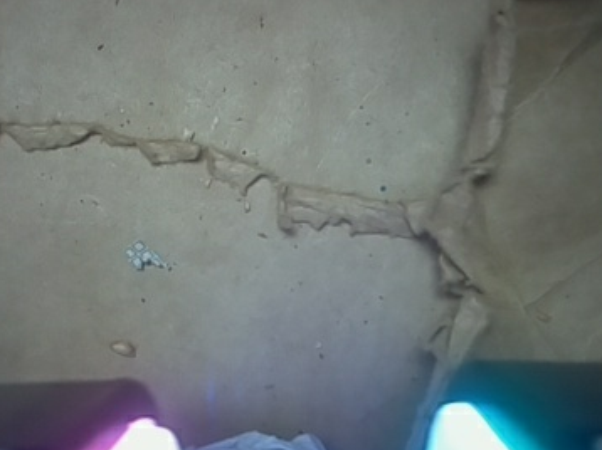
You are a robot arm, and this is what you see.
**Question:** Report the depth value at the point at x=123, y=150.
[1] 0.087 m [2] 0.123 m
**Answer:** 1

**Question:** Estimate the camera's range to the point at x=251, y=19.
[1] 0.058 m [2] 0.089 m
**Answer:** 2

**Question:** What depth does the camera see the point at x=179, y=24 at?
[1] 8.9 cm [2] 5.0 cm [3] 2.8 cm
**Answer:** 1

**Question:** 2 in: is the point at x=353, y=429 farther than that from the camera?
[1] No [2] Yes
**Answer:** 2

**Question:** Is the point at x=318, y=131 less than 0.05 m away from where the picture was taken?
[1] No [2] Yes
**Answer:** 1

